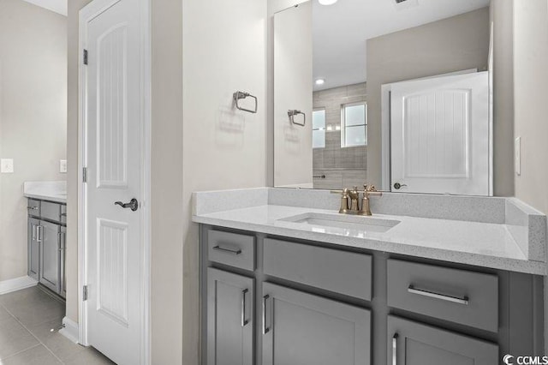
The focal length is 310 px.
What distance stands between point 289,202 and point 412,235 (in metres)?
0.88

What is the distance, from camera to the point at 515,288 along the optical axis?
2.66 feet

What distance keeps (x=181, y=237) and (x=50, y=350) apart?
133cm

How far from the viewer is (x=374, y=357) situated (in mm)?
1013

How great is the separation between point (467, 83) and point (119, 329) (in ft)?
7.14

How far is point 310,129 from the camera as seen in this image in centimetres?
186

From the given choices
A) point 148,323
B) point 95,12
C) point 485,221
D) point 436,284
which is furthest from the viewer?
point 95,12

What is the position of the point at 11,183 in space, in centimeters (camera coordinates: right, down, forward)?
(-245, 1, 292)

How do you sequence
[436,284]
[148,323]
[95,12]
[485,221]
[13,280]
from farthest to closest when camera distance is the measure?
1. [13,280]
2. [95,12]
3. [148,323]
4. [485,221]
5. [436,284]

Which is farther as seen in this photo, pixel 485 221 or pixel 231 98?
pixel 231 98

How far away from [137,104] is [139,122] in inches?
4.0

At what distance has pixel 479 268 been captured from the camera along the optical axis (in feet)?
2.82

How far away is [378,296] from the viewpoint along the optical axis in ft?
3.33

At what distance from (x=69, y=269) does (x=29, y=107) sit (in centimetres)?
190

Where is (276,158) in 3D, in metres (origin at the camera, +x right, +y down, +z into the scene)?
(0.01, -0.15, 1.95)

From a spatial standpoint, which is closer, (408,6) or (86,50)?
(408,6)

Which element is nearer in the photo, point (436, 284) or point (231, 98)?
point (436, 284)

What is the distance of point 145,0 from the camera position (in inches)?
61.5

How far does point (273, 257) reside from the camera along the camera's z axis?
1.25 m

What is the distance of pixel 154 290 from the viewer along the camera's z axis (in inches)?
62.4

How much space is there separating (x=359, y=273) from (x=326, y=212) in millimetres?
614

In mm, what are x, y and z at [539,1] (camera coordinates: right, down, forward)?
(674, -459, 793)

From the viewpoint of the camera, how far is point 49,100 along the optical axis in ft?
10.5
